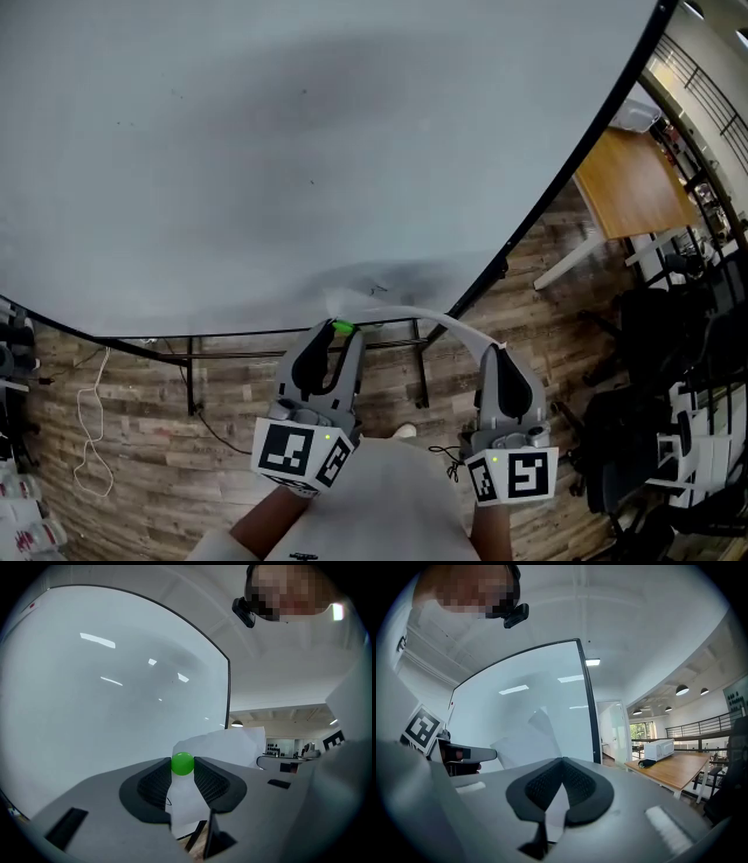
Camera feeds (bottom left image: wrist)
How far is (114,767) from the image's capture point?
0.406 feet

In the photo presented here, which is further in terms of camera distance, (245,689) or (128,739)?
(245,689)

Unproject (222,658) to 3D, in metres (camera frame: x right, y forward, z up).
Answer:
(0.180, 0.372, 0.272)

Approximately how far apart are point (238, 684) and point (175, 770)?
2.952 metres

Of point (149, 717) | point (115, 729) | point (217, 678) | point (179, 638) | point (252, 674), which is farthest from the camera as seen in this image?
point (252, 674)

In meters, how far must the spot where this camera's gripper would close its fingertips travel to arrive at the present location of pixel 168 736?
0.098

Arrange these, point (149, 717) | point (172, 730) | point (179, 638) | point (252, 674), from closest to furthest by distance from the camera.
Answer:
point (149, 717) < point (172, 730) < point (179, 638) < point (252, 674)

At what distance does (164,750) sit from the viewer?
0.613ft

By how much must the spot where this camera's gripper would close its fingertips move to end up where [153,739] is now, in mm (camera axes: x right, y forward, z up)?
(-75, 65, 0)

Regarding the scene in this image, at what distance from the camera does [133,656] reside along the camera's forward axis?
157mm

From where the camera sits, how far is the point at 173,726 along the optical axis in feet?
0.670

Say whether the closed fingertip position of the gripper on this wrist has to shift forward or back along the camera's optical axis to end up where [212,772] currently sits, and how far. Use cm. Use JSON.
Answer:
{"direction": "back", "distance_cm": 4.2}

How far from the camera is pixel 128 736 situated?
0.484ft

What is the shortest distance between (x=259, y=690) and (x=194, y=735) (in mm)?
2506

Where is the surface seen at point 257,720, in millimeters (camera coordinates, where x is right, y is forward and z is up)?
(4541, 4605, -416)

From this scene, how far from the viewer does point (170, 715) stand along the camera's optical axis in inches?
7.96

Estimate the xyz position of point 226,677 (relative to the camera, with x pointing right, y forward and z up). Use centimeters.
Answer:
(19.2, 37.3, 17.5)

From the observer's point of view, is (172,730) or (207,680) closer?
(172,730)

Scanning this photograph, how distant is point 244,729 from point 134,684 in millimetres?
257

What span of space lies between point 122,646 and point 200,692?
240 mm

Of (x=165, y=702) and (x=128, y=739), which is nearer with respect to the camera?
(x=128, y=739)

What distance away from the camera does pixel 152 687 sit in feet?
0.594

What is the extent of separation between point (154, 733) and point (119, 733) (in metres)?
0.069

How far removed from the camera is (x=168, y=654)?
0.207 metres

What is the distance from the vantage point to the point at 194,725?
0.794 feet

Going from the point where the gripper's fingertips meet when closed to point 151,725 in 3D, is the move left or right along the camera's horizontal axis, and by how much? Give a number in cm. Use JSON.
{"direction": "left", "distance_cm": 7.9}

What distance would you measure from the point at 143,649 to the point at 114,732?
194 mm
